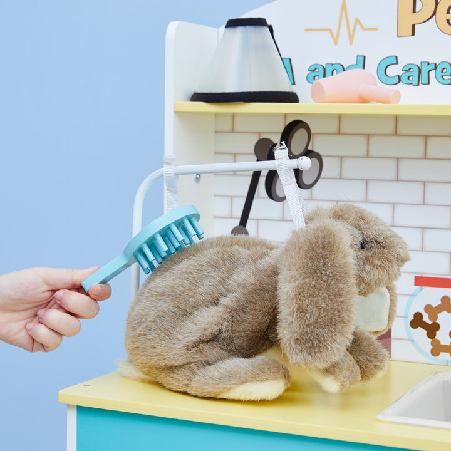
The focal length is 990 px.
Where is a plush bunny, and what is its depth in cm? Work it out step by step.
Location: (270, 309)
Opposite edges: (127, 349), (408, 259)
Apparent span = sqrt((408 - 127)^2 + (349 - 259)^2) = 295 px
True span: about 30.2 cm
Distance = focal length * true span / apparent span = 990 * 30.2 / 295 = 101.3 cm
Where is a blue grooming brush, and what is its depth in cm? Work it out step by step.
Location: (153, 244)
Opposite edges: (82, 287), (199, 215)
Apparent span = sqrt((199 - 82)^2 + (287 - 215)^2) = 137 px
True span: about 14.4 cm
Distance = focal length * true span / apparent span = 990 * 14.4 / 137 = 104.1 cm
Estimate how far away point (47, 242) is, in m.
1.58
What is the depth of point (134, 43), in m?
1.51
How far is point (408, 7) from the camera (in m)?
1.22
